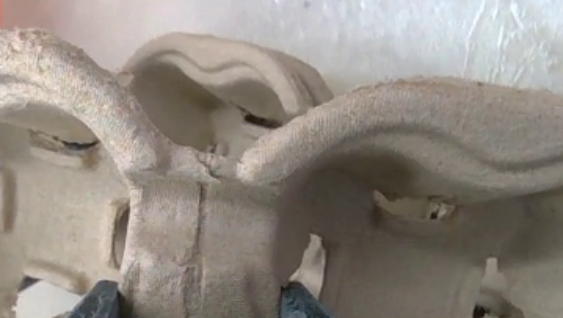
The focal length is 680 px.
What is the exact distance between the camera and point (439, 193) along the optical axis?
0.146m

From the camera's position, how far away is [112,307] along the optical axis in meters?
0.121

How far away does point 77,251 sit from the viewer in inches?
7.03

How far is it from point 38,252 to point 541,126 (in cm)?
12.9

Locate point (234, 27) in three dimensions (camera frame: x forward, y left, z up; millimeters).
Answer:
(337, 24, 63)

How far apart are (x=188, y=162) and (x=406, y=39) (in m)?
0.179

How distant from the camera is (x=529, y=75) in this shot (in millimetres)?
260

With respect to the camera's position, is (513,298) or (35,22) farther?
(35,22)

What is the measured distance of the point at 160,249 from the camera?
0.130 meters

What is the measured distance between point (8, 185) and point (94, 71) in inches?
2.71

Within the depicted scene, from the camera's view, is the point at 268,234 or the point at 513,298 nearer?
the point at 268,234

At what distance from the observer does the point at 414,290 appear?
167mm

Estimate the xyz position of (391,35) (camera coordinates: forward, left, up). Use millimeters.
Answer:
(291, -44, 50)

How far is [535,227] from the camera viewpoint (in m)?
0.156

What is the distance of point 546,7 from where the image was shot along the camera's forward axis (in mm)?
256

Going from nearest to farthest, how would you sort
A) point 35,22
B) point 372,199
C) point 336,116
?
point 336,116 → point 372,199 → point 35,22

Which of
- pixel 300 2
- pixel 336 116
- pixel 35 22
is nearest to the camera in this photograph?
pixel 336 116

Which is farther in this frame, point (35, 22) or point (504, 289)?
point (35, 22)

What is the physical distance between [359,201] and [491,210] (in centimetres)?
2.9

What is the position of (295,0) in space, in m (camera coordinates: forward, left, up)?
(0.317, -0.005, 0.070)

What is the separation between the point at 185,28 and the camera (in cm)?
35.6

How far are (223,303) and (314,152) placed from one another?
3.4 cm

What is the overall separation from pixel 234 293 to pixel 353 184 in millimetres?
40
